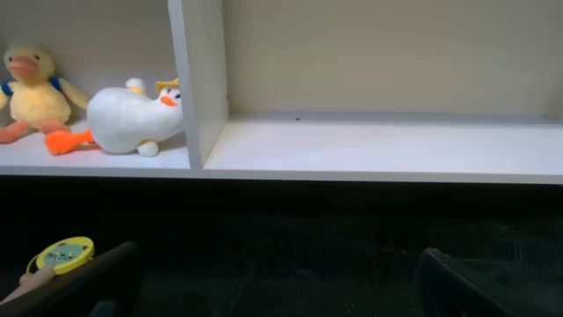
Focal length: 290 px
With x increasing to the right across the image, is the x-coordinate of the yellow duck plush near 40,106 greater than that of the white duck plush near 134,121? No.
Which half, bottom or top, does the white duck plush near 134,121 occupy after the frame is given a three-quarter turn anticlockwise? Top.
